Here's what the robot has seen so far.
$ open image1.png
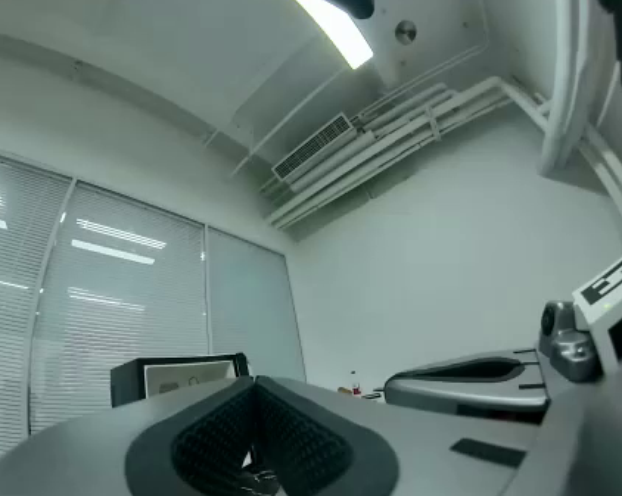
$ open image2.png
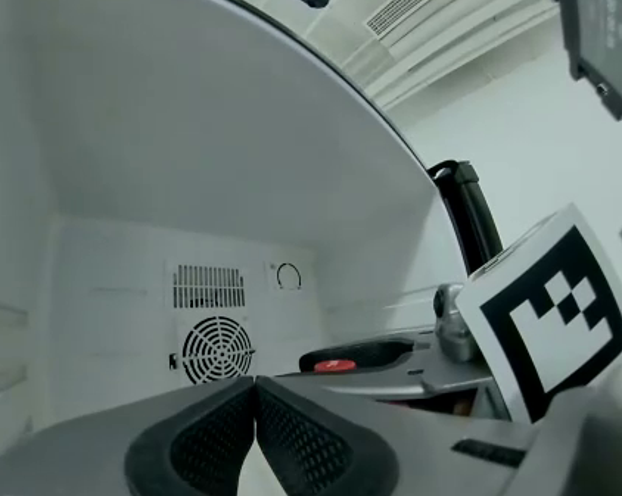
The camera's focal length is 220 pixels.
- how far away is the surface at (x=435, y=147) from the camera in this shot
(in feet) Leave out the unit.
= 5.9
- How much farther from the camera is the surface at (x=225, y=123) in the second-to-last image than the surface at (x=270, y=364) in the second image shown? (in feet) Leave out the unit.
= 5.6
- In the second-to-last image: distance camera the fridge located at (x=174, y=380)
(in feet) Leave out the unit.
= 2.3
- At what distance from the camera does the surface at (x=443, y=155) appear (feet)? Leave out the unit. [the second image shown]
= 5.8
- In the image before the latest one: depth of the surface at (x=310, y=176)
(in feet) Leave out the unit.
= 7.5
